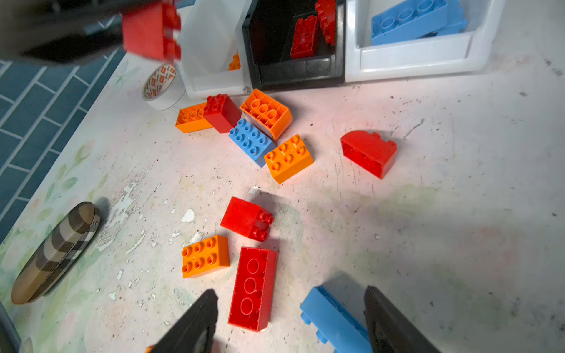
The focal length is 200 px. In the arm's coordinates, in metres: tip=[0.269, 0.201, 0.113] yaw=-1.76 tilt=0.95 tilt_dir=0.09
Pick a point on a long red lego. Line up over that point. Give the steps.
Long red lego: at (250, 310)
Going straight down, the gripper lands at: (319, 291)
Gap right in the image ≈ -0.066 m
Gap up in the image ≈ -0.016 m
Image right, in the arm's axes = (cos(yaw), sin(yaw)) = (cos(-1.76), sin(-1.76)) = (-0.188, -0.982)
Image up, in the arm's axes = (-sin(yaw), cos(yaw)) = (0.982, -0.188)
Move = gap right × image right + gap up × image up = -0.066 × (-0.188, -0.982) + (-0.016) × (0.982, -0.188) = (-0.003, 0.068) m
Goal = tip + move = (0.269, 0.201) + (-0.003, 0.068) = (0.266, 0.269) m
Length of the move = √((-0.003)² + 0.068²) = 0.068 m
Lined up already (within 0.02 m)? 0.068 ≥ 0.02, so no
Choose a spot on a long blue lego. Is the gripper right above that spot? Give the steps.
Long blue lego: at (246, 135)
Going straight down, the gripper lands at: (319, 291)
Gap right in the image ≈ -0.087 m
Gap up in the image ≈ 0.168 m
Image right, in the arm's axes = (cos(yaw), sin(yaw)) = (cos(-1.76), sin(-1.76)) = (-0.188, -0.982)
Image up, in the arm's axes = (-sin(yaw), cos(yaw)) = (0.982, -0.188)
Move = gap right × image right + gap up × image up = -0.087 × (-0.188, -0.982) + 0.168 × (0.982, -0.188) = (0.181, 0.054) m
Goal = tip + move = (0.269, 0.201) + (0.181, 0.054) = (0.450, 0.255) m
Length of the move = √(0.181² + 0.054²) = 0.189 m
Lined up (within 0.02 m)? 0.189 ≥ 0.02, so no
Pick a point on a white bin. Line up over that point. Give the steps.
White bin: at (456, 53)
Going straight down, the gripper lands at: (319, 291)
Gap right in the image ≈ 0.141 m
Gap up in the image ≈ 0.186 m
Image right, in the arm's axes = (cos(yaw), sin(yaw)) = (cos(-1.76), sin(-1.76)) = (-0.188, -0.982)
Image up, in the arm's axes = (-sin(yaw), cos(yaw)) = (0.982, -0.188)
Move = gap right × image right + gap up × image up = 0.141 × (-0.188, -0.982) + 0.186 × (0.982, -0.188) = (0.156, -0.173) m
Goal = tip + move = (0.269, 0.201) + (0.156, -0.173) = (0.425, 0.028) m
Length of the move = √(0.156² + (-0.173)²) = 0.233 m
Lined up already (within 0.02 m)? 0.233 ≥ 0.02, so no
